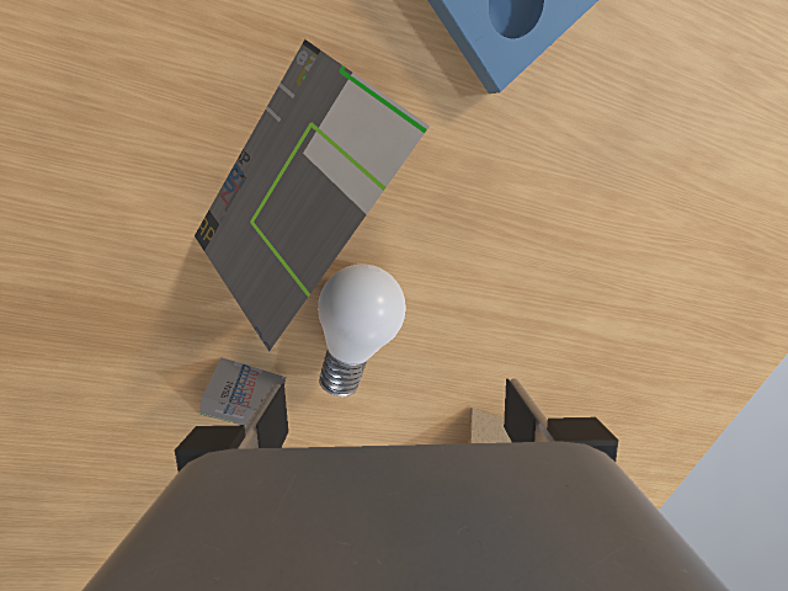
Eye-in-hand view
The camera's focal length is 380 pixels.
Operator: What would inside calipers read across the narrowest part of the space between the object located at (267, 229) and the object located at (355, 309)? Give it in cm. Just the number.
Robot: 1.2
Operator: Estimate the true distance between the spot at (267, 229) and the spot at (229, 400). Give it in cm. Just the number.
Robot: 10.8
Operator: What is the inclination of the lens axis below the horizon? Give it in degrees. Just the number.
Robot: 63
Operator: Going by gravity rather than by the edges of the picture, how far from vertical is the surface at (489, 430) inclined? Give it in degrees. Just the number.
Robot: 35
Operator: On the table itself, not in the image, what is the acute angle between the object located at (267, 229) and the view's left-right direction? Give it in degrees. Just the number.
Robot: 53
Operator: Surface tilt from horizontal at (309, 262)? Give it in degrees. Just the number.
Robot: 49
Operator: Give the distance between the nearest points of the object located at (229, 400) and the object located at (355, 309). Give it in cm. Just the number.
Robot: 2.9
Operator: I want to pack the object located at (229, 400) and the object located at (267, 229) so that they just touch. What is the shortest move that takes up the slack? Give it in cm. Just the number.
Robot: 6.4
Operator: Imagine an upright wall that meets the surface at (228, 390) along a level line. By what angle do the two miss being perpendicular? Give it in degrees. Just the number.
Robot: 90
